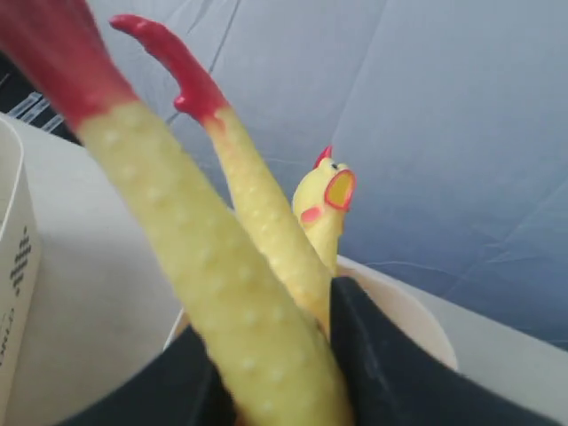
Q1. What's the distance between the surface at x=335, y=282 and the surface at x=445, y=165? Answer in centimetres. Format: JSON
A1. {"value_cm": 42.6}

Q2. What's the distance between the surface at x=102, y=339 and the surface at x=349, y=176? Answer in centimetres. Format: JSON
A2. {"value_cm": 25.4}

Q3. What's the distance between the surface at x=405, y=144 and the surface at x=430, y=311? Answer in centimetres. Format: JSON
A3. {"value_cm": 18.6}

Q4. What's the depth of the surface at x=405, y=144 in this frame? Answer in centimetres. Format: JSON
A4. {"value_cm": 49.9}

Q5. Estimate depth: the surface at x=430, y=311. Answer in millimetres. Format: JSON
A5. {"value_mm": 473}

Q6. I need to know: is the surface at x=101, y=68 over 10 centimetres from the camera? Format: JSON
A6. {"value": false}

